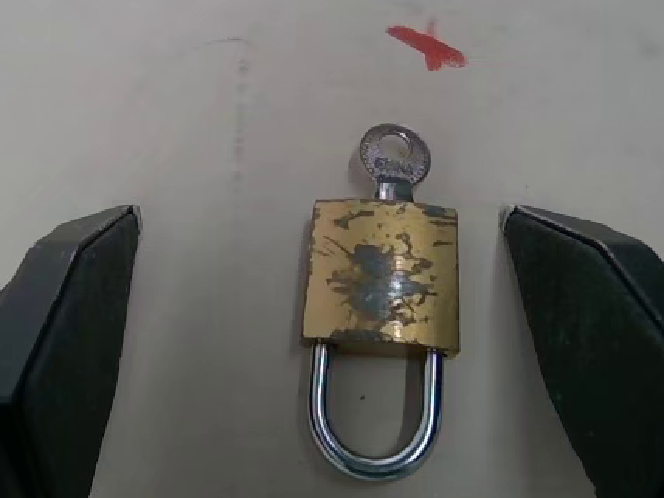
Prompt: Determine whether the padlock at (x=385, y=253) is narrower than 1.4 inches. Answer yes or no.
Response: yes

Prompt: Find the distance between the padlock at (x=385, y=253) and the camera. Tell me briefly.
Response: Somewhere near 3.6 inches.

